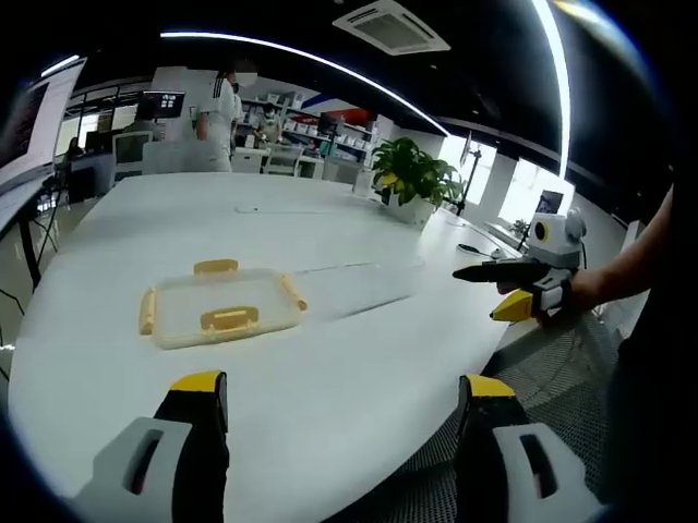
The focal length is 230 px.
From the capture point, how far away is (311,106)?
4.667 meters

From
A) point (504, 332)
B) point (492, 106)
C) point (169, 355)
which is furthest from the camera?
point (492, 106)

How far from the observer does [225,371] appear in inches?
6.85

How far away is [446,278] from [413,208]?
0.405 meters

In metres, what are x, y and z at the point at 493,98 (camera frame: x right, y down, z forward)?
(2.875, -3.333, 2.842)

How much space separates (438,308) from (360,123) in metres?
6.517

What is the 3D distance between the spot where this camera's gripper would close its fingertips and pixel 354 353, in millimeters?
126

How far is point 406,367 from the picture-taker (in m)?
0.242

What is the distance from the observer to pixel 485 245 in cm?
108.3

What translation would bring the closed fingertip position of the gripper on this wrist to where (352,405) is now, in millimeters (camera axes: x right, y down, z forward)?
(9, 73, 60)

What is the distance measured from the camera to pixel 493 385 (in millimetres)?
83

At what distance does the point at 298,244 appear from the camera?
44.0 cm

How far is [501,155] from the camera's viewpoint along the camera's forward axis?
14.012 ft

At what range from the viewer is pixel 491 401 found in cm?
7.1

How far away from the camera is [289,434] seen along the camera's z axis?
144mm

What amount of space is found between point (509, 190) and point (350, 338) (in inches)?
235.32

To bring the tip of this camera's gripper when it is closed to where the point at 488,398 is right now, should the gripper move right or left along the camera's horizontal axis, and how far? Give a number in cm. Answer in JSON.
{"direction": "right", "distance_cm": 6.3}

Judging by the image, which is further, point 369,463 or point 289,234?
point 289,234

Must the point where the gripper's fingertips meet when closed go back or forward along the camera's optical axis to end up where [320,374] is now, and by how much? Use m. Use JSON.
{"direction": "forward", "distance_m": 0.082}

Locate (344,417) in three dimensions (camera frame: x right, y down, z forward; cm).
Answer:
(-0.1, 12.8, 17.1)

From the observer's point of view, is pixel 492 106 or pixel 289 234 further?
pixel 492 106

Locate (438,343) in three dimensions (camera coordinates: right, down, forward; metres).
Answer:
(0.130, 0.103, 0.293)

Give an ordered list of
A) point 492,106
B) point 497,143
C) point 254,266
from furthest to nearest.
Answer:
point 497,143 → point 492,106 → point 254,266

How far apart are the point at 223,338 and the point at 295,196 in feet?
2.192

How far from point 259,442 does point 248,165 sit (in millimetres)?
3242

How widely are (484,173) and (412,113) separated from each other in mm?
2481
